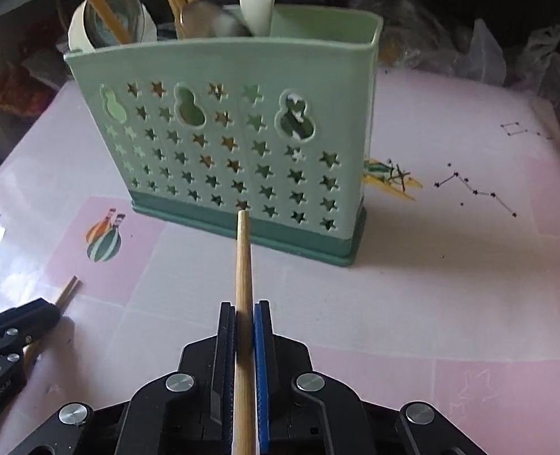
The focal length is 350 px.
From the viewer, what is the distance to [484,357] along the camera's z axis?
0.174m

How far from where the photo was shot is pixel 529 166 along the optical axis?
0.892 ft

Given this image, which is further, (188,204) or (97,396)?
(188,204)

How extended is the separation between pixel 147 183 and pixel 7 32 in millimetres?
903

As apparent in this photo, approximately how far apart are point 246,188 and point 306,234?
0.158 ft

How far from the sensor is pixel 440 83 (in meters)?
0.380

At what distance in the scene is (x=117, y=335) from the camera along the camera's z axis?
0.201 metres

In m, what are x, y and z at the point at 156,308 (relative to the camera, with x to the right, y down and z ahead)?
(-0.080, 0.053, 0.214)

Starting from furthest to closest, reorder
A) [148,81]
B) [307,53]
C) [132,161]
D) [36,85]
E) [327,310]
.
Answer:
[36,85] → [132,161] → [327,310] → [148,81] → [307,53]

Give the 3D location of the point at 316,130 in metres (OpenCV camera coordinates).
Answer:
(0.018, -0.045, 0.158)

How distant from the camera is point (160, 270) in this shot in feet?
0.766

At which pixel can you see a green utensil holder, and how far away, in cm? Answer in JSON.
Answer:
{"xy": [235, 147], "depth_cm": 18.5}

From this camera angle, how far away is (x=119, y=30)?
0.499 ft

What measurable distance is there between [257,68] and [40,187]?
0.302 metres

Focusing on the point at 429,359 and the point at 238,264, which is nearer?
the point at 238,264

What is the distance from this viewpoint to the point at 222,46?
13.8 cm

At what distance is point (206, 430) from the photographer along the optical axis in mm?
63

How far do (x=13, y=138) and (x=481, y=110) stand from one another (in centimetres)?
106.2
